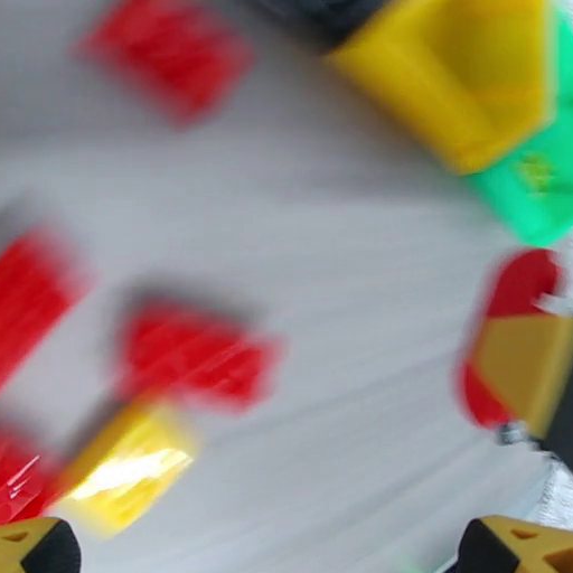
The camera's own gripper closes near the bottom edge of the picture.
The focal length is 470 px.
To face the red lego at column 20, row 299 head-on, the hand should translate 3.2 inches to the left and 1.1 inches up.
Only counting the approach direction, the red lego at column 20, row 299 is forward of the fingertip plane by 2.9 inches.
